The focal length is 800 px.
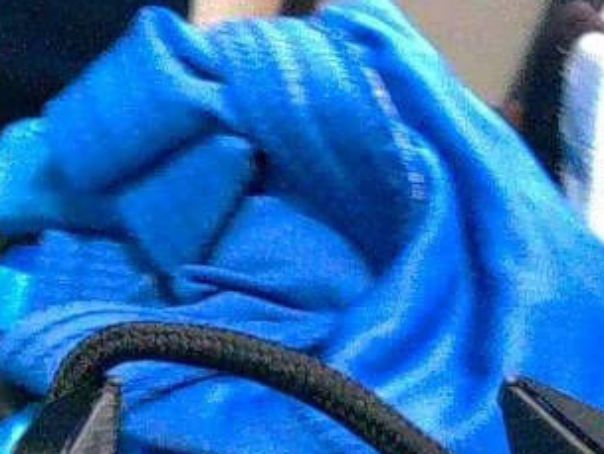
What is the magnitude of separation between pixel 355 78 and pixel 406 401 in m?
0.09

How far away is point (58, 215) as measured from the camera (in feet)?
0.77

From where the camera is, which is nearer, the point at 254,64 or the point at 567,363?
the point at 567,363

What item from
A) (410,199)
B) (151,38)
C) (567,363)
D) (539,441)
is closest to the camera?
(539,441)

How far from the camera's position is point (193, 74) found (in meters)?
0.20

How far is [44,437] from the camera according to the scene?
8.8 centimetres

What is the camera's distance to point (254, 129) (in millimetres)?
195

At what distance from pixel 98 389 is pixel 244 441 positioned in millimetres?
35

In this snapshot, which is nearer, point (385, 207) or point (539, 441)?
point (539, 441)

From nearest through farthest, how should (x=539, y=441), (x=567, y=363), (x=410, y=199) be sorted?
(x=539, y=441) < (x=567, y=363) < (x=410, y=199)

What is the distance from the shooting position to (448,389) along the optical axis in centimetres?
13.5

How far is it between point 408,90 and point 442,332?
68mm

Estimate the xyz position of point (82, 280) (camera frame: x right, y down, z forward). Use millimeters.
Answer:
(-59, 15, 211)

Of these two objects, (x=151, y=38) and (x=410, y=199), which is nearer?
(x=410, y=199)

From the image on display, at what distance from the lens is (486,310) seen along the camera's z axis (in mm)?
146

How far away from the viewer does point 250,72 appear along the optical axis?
0.20 metres

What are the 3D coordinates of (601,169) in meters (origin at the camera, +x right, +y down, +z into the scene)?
(0.081, -0.015, 0.232)

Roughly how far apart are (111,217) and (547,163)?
0.13m

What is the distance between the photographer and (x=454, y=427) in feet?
0.42

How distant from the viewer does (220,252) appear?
0.20 meters

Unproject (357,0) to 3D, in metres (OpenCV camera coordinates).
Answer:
(0.016, -0.067, 0.251)

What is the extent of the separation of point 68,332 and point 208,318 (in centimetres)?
3.1

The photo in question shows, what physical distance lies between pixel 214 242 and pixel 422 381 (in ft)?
0.26
